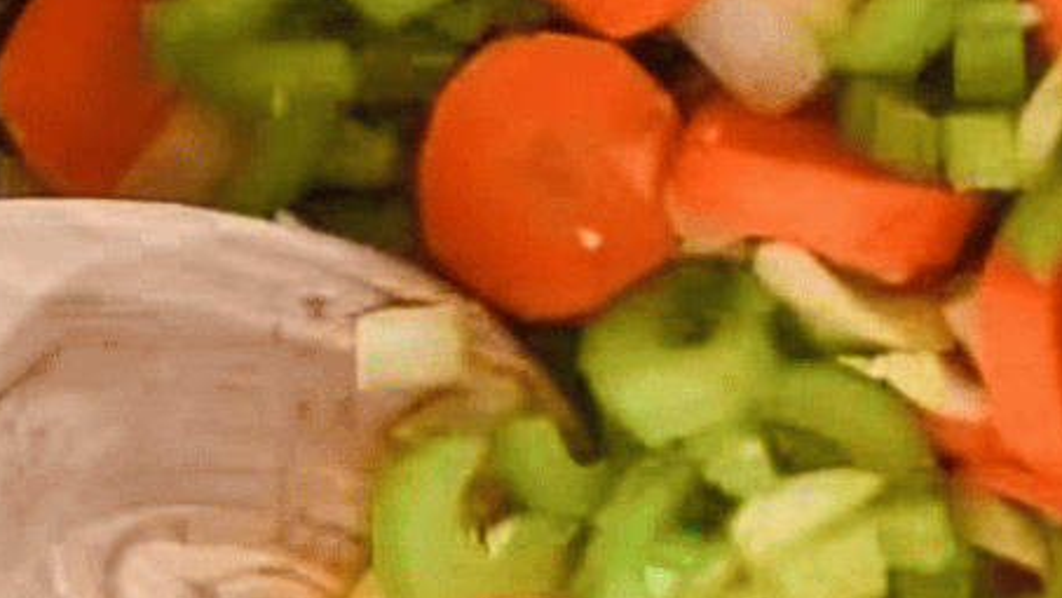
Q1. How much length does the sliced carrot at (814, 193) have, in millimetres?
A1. 34 millimetres

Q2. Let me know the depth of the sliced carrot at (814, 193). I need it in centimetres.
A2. 55.1 centimetres

